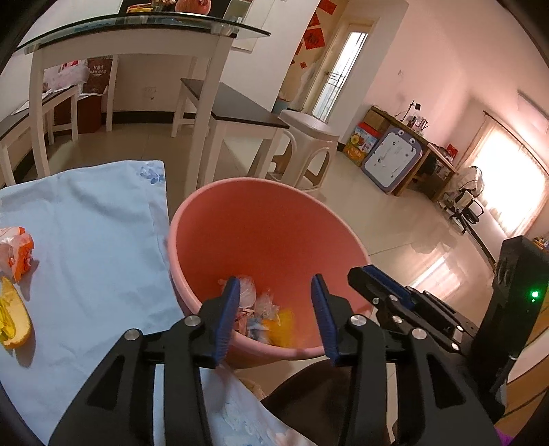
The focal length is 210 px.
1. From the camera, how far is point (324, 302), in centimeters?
9.3 centimeters
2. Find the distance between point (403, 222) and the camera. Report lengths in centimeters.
173.5 centimeters
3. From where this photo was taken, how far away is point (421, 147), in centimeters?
170.4 centimeters
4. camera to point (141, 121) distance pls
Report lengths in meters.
1.307 meters
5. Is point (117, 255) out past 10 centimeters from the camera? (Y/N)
Y
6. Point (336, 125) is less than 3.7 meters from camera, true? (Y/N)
Y
